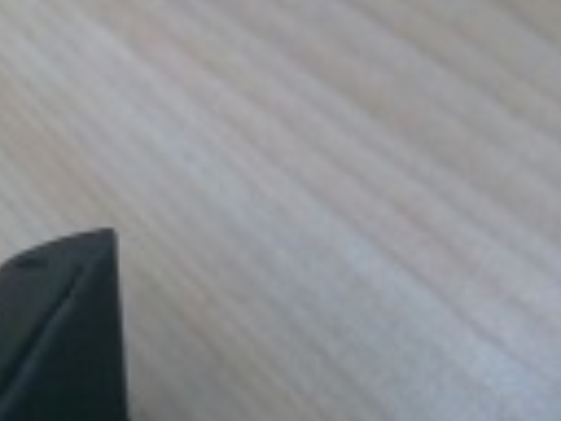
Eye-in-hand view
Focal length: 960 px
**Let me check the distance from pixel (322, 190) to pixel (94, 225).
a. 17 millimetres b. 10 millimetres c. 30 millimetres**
c. 30 millimetres

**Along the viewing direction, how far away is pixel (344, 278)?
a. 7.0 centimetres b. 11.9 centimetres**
b. 11.9 centimetres

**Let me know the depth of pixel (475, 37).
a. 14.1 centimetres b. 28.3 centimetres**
a. 14.1 centimetres

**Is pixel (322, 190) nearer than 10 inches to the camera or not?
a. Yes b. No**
a. Yes

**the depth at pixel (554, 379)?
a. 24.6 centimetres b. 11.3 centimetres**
b. 11.3 centimetres

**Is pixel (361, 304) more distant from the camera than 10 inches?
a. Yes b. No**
b. No

